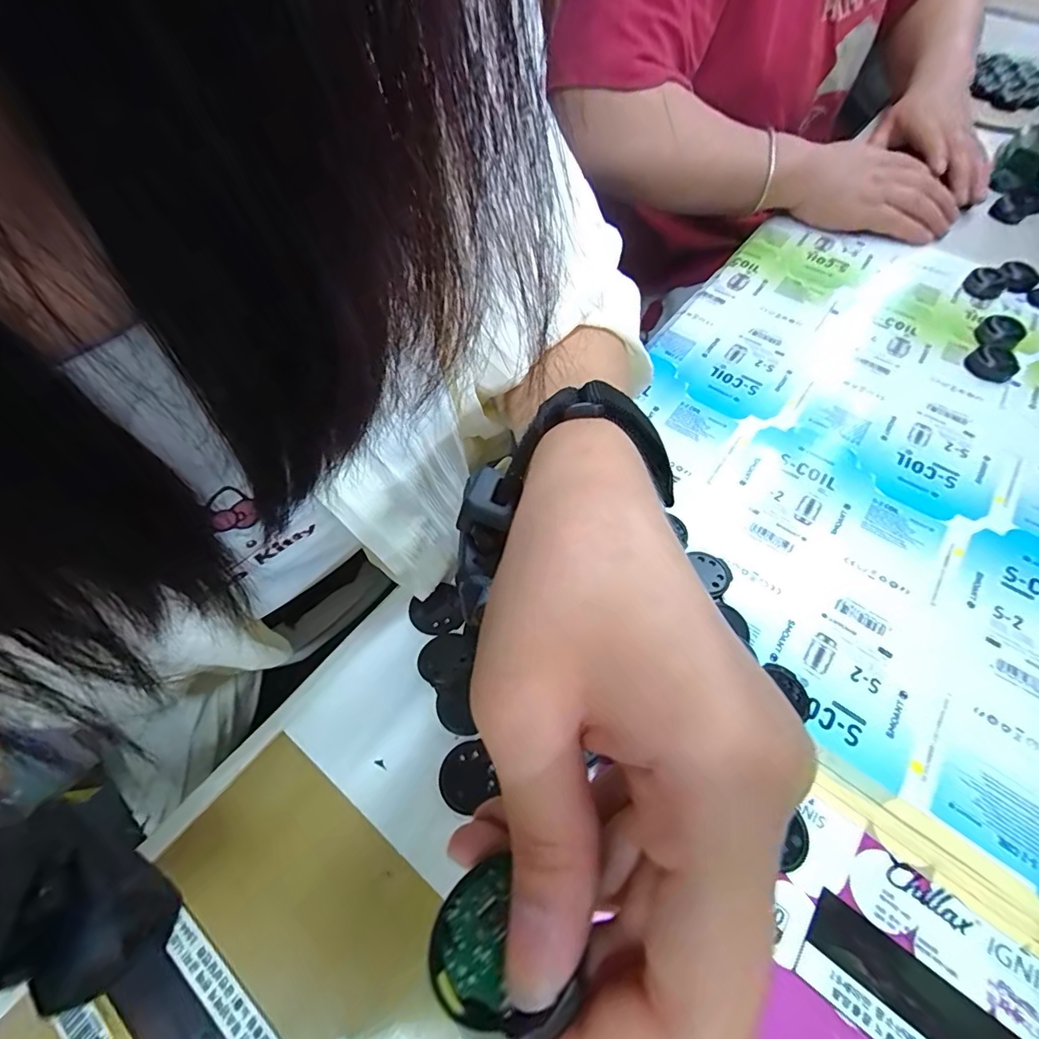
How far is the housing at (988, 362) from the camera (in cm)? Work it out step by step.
Edge pixels: (963, 365), (1019, 365)
Real size ≈ 4.2 cm
Size in pixels = 1019 - 963 = 56 px
Focal length ≈ 490 px
Depth = focal length · real size / size in pixels = 490 · 4.2 / 56 = 36.8 cm
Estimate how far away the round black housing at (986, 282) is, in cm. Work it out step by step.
Edge pixels: (962, 285), (1006, 285)
Real size ≈ 3.8 cm
Size in pixels = 1006 - 962 = 44 px
Depth = focal length · real size / size in pixels = 490 · 3.8 / 44 = 42.3 cm
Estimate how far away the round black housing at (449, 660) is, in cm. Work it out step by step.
Edge pixels: (417, 660), (473, 660)
Real size ≈ 2.8 cm
Size in pixels = 473 - 417 = 56 px
Depth = focal length · real size / size in pixels = 490 · 2.8 / 56 = 24.5 cm
